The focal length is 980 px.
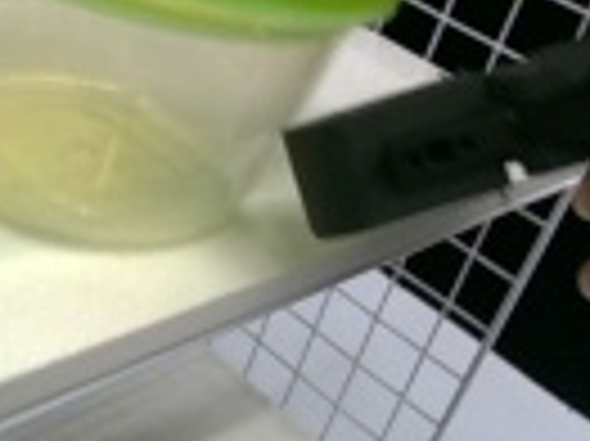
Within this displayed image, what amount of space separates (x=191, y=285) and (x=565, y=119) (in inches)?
3.09

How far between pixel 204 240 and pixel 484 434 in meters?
0.36

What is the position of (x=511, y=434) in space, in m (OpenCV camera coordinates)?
(0.117, 0.116, 0.540)

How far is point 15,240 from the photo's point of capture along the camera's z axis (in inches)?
7.44

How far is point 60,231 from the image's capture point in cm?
19.2

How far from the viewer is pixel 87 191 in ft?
0.61

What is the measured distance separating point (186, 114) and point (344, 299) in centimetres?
42.6

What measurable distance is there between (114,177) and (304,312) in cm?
39.4

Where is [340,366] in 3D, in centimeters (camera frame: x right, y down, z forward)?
(2.4, 8.0, 53.9)

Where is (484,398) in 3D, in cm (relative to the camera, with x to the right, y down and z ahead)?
(10.6, 10.0, 56.1)

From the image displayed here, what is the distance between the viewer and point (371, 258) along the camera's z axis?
24.1 centimetres

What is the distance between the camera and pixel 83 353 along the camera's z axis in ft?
0.56

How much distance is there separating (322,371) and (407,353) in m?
0.07

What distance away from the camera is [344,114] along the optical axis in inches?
7.32

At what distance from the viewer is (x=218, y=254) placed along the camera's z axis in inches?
8.28

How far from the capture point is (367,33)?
38.6 cm

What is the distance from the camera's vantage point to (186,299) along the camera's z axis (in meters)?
0.19

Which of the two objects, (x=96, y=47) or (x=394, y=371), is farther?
(x=394, y=371)

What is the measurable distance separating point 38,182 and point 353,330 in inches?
15.93
